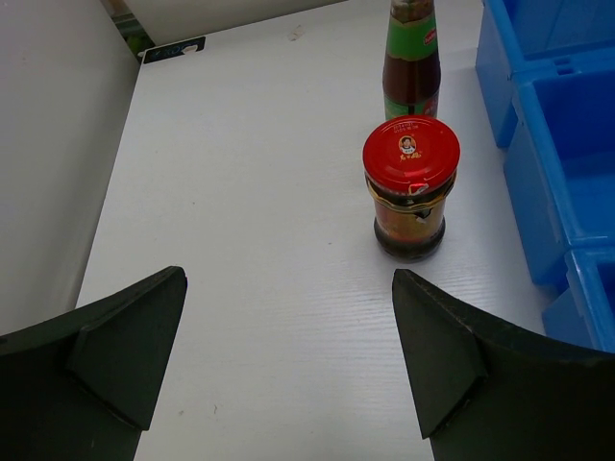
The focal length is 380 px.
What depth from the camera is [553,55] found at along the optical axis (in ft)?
1.411

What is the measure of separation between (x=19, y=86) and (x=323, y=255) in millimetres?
414

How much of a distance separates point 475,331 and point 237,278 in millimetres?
340

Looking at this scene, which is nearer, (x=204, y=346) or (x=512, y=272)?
(x=512, y=272)

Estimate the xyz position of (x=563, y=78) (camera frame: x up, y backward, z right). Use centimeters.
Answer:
(12.0, -28.7, 20.3)

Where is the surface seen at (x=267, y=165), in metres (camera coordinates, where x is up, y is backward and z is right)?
(0.084, -0.464, -0.040)

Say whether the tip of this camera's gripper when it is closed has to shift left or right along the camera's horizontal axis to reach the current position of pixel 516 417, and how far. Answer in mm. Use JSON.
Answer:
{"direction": "right", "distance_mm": 42}

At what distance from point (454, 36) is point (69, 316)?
0.544m

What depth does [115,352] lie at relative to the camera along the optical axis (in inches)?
3.83

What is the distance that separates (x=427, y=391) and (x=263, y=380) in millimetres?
269

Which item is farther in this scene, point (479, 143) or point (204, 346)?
point (479, 143)

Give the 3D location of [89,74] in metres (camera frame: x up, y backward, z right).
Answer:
(0.238, -0.556, -0.313)

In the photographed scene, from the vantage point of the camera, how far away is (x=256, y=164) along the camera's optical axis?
46.9 centimetres

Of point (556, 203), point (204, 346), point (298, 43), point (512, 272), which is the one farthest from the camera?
point (298, 43)

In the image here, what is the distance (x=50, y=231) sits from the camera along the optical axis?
18.67 inches

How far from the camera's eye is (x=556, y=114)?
0.320 metres

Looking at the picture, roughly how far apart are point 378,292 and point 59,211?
419 millimetres

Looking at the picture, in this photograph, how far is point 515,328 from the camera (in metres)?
0.086

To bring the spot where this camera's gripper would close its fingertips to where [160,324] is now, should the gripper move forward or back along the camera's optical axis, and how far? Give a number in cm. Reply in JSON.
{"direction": "back", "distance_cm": 2.3}

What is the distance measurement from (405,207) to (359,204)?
0.136m

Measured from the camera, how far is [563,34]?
0.414 metres

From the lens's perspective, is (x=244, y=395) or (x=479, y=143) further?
(x=479, y=143)

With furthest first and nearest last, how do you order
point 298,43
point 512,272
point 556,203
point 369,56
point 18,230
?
point 298,43
point 369,56
point 18,230
point 512,272
point 556,203

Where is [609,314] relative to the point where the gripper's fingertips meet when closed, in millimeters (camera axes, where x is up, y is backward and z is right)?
(-29, -61, 180)

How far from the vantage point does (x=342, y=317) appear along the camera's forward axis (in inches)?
14.13

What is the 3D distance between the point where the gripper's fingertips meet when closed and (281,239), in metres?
0.264

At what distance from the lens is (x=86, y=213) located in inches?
21.00
